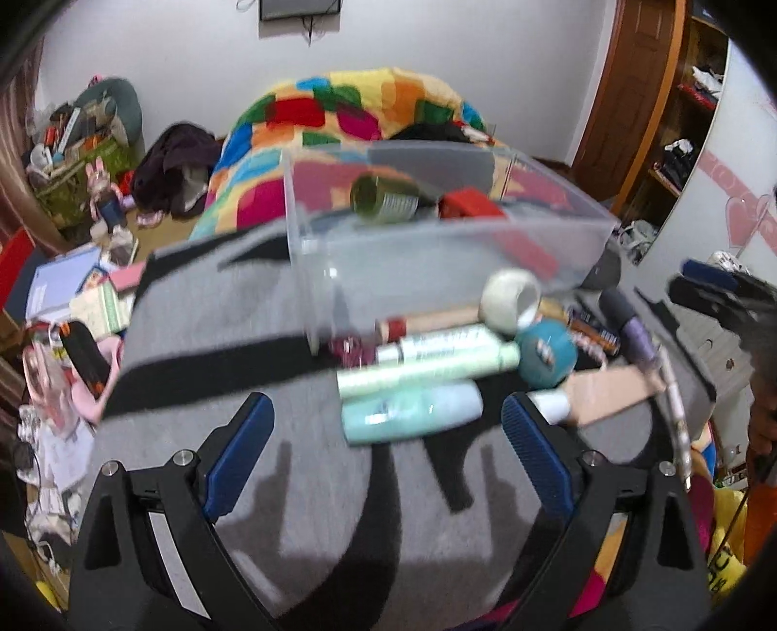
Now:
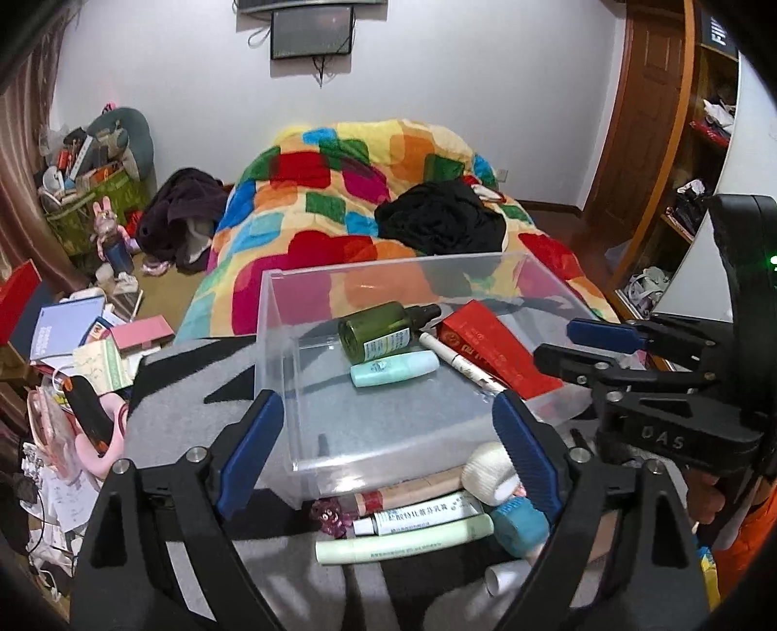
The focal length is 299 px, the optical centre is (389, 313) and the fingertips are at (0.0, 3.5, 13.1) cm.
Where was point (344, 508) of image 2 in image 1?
[365, 343]
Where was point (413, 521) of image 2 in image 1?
[439, 346]
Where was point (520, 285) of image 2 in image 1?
[512, 184]
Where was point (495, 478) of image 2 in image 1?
[515, 293]
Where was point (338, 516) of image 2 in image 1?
[359, 349]
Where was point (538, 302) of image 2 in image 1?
[530, 200]
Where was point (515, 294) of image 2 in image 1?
[508, 192]
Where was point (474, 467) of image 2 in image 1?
[493, 288]
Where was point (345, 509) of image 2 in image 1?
[365, 344]
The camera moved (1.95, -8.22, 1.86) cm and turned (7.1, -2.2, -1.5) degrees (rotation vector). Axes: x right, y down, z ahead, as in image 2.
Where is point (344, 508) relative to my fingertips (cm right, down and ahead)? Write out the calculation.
In image 1: (365, 343)
Lens distortion: too large to triangulate
Depth by eye: about 15.1 cm
Right of the camera: about -2.7 cm
Down from the camera: about 11.8 cm
Offset = (right, down, depth) - fingertips = (-2.7, 11.8, 15.1) - (0.0, 3.5, 13.1) = (-2.7, 8.3, 2.0) cm
Would closing now pinch that exact spot? no
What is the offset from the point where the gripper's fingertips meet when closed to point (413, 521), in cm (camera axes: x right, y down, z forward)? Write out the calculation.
In image 1: (439, 346)
Lens distortion: too large to triangulate
Depth by eye: about 14.5 cm
Right of the camera: about 1.5 cm
Down from the camera: about 12.3 cm
Offset = (right, down, depth) - fingertips = (1.5, 12.3, 14.5) - (0.0, 3.5, 13.1) = (1.5, 8.8, 1.4) cm
Would closing now pinch that exact spot? no
